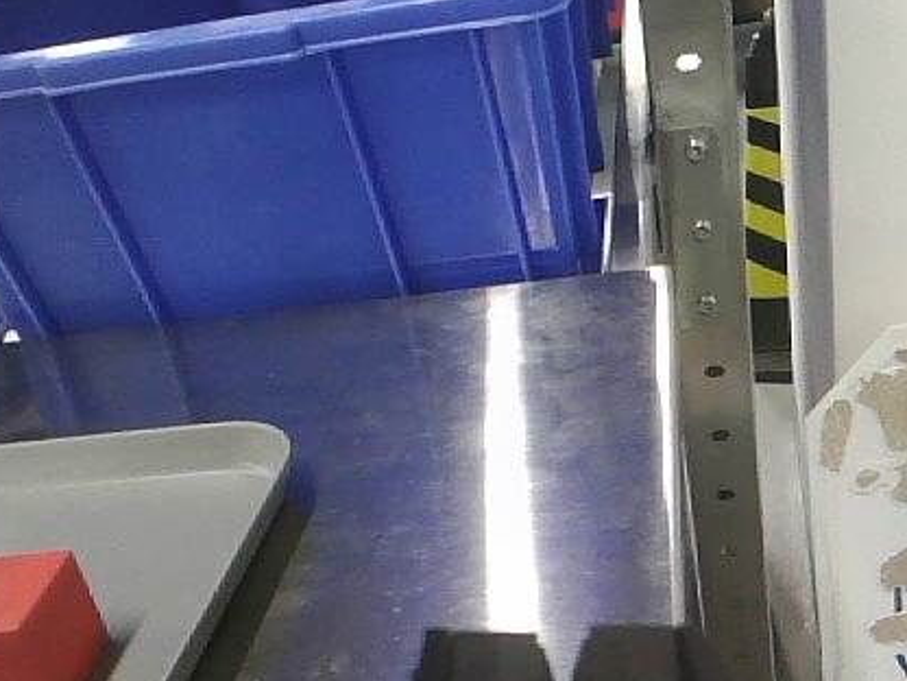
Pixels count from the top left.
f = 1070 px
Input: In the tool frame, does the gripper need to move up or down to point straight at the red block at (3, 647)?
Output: down
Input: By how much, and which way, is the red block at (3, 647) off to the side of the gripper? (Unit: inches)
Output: 5.9 inches to the left
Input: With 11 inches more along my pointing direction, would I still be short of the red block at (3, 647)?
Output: no
